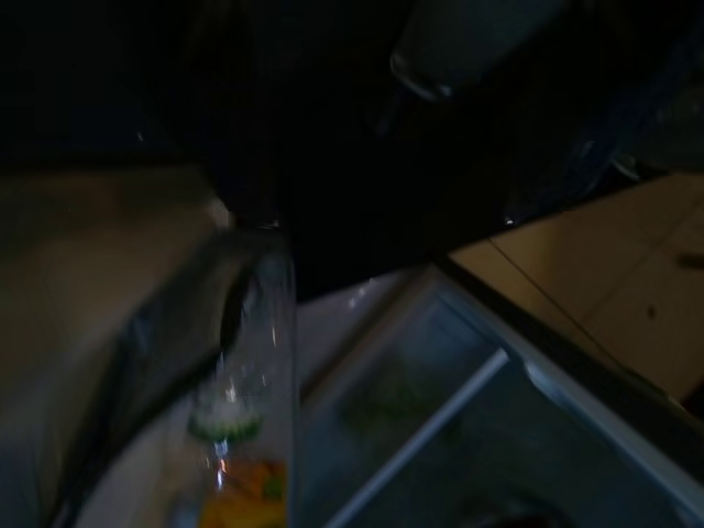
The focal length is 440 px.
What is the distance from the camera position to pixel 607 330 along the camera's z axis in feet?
2.90

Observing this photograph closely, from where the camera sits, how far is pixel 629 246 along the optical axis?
2.792ft

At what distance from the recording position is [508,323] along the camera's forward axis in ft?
1.50

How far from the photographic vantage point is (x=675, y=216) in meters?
0.85

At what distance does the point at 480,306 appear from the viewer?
51.3cm

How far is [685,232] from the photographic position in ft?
2.83

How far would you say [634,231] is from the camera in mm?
846

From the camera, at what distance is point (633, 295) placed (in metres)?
0.87

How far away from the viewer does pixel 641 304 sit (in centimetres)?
88.0
